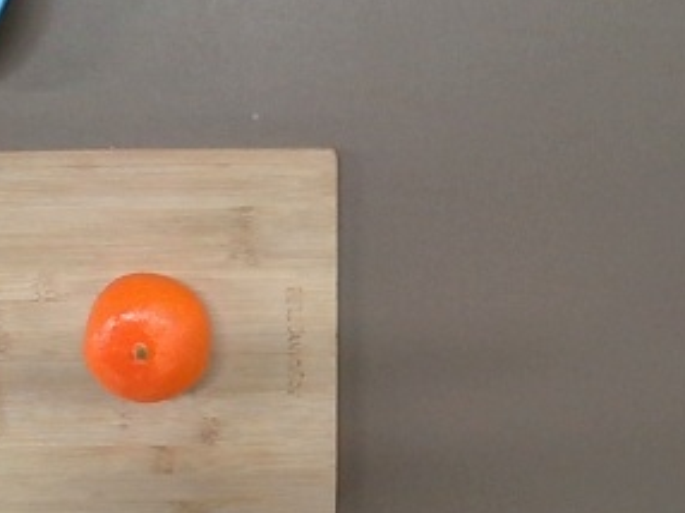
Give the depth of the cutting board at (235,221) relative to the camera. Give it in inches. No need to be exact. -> 22 inches.
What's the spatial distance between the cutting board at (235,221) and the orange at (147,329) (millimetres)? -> 92 millimetres.
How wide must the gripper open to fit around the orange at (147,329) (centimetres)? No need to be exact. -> 7 centimetres.
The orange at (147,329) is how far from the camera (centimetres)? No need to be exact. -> 52 centimetres.
